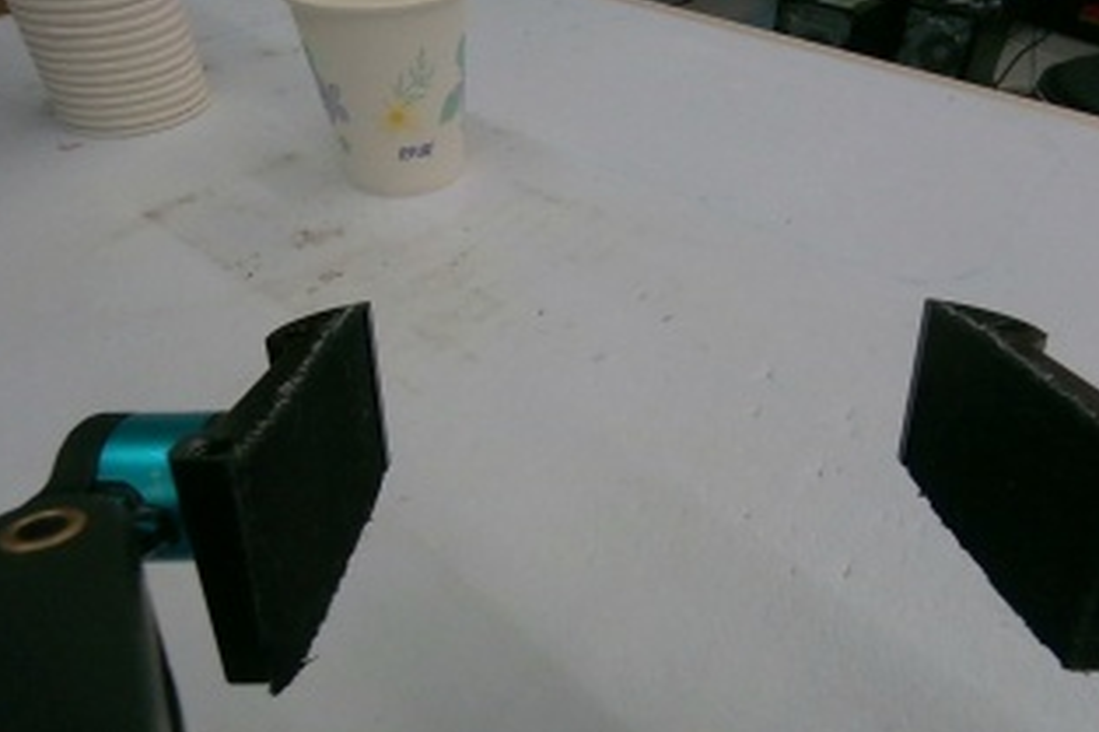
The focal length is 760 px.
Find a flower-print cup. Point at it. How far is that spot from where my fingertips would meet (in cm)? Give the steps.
Where the fingertips would meet: at (644, 435), depth ≈ 11.2 cm
Flower-print cup: at (379, 19), depth ≈ 27.5 cm
Ahead = object depth − fingertip depth = 27.5 − 11.2 = 16.3 cm
Right of the fingertips ≈ -8.3 cm
Down from the fingertips ≈ -14.2 cm
Straight-line distance = √(ahead² + right² + down²) = √(16.3² + (-8.3)² + (-14.2)²) = 23.2 cm
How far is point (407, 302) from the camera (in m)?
0.274
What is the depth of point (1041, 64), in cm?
204.7
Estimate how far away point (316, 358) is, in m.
0.091
